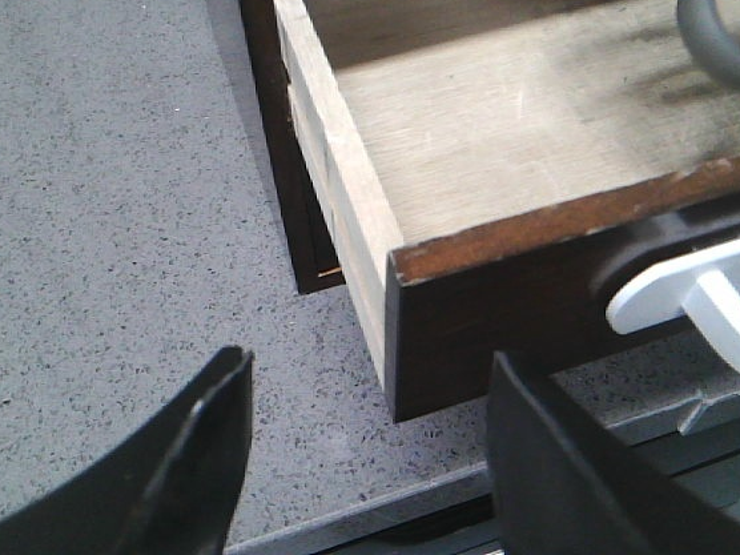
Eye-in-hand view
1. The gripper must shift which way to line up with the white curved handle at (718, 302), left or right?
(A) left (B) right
B
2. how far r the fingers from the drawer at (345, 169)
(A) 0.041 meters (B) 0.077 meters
B
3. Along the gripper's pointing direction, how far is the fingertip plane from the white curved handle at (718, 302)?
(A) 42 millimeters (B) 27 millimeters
A
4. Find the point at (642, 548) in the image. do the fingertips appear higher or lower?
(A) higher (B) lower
A
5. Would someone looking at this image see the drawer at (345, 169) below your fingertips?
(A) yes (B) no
B
